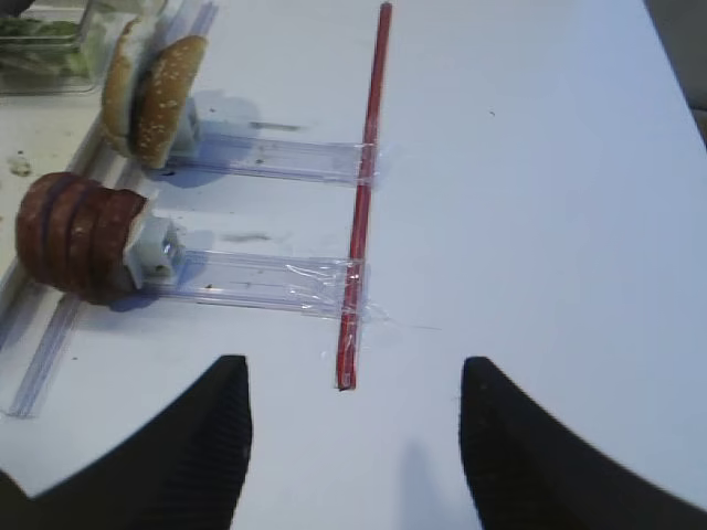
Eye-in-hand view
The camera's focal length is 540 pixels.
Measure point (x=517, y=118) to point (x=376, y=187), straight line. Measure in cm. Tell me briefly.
14.4 cm
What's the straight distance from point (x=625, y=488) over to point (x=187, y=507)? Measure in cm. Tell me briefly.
About 6.1 cm.
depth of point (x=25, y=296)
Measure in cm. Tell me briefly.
Depth: 32.4 cm.
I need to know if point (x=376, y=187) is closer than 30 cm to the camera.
no
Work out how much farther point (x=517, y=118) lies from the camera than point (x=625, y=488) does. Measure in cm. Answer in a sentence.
It's 37.5 cm deeper.
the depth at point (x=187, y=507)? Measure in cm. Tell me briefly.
Roughly 8.0 cm.
